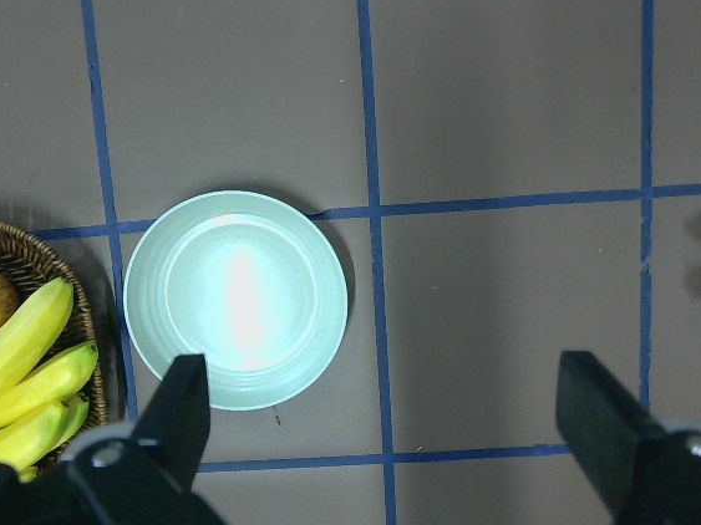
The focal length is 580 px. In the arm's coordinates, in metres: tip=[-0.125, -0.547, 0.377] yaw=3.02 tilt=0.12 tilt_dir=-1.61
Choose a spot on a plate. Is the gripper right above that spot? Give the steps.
Plate: at (234, 279)
Going straight down, the gripper lands at: (367, 233)
Error right in the picture ≈ -0.119 m
Error up in the picture ≈ -0.040 m
Picture right, in the arm's axes = (cos(yaw), sin(yaw)) = (cos(3.02), sin(3.02)) = (-0.993, 0.121)
Picture up, in the arm's axes = (-sin(yaw), cos(yaw)) = (-0.121, -0.993)
Move = error right · picture right + error up · picture up = -0.119 · (-0.993, 0.121) + (-0.040) · (-0.121, -0.993) = (0.123, 0.025) m
Target = tip + move = (-0.125, -0.547) + (0.123, 0.025) = (-0.002, -0.522) m
Length of the move = √(0.123² + 0.025²) = 0.126 m
Lined up (within 0.02 m)? 0.126 ≥ 0.02, so no
